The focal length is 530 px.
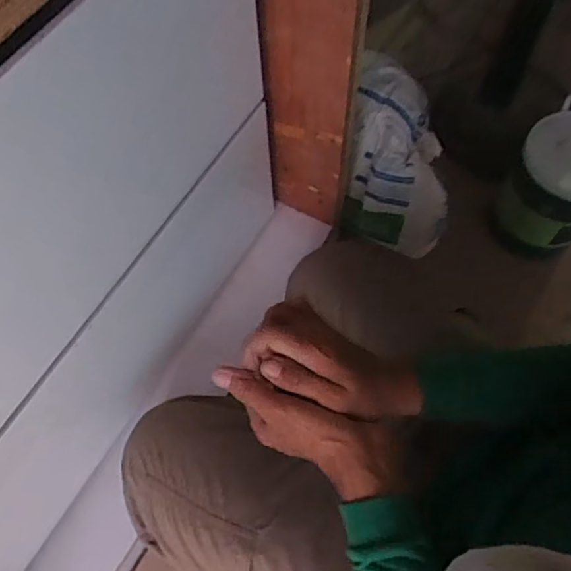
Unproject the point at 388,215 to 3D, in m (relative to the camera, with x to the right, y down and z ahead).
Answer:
(0.185, -0.126, 0.955)

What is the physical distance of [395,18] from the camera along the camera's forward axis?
1.298 metres

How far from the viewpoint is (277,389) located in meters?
0.465

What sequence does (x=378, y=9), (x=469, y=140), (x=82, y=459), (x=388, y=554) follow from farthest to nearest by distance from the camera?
(x=378, y=9)
(x=469, y=140)
(x=82, y=459)
(x=388, y=554)

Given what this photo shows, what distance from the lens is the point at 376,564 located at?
1.380ft

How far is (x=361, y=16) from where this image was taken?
0.603m

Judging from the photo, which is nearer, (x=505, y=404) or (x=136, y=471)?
(x=505, y=404)

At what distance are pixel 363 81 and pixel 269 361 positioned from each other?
615 mm

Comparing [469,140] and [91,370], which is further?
[469,140]

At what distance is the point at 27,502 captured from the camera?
0.701m

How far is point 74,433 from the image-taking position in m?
0.772

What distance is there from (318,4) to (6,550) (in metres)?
0.767

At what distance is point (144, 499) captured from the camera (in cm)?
64.3

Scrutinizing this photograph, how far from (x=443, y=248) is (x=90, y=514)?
2.516ft

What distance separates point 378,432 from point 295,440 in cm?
7.7

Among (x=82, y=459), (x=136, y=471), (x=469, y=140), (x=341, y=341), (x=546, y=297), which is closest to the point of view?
(x=341, y=341)

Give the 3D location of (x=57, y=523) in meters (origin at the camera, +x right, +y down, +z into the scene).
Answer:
(-0.324, 0.338, 0.750)

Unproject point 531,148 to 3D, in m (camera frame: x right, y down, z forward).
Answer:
(0.402, -0.223, 0.863)

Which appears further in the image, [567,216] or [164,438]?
[567,216]

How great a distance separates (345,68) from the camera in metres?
0.652

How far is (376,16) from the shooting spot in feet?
4.106

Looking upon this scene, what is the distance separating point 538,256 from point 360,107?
0.447 metres

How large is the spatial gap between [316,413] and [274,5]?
0.497m
